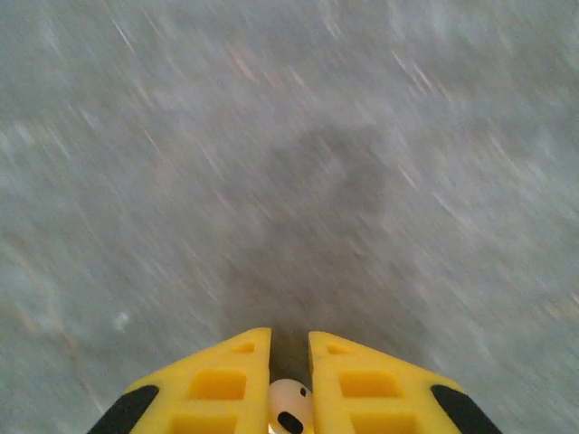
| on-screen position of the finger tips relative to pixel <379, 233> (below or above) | below |
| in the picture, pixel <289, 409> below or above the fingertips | below |
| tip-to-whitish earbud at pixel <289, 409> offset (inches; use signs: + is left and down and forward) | 0.0, 0.1, -0.6 |
